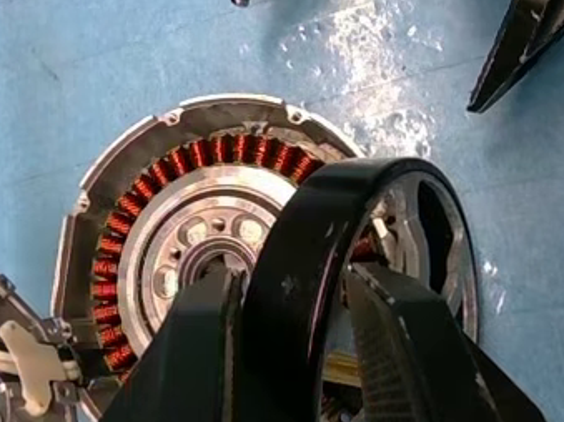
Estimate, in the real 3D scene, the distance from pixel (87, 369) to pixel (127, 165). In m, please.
0.057 m

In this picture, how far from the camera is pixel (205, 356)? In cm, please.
7.6 cm

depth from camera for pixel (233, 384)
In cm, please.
7.4 cm

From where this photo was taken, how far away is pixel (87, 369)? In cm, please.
17.3 cm

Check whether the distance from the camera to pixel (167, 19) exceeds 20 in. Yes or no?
No

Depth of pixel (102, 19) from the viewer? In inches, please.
9.0 in

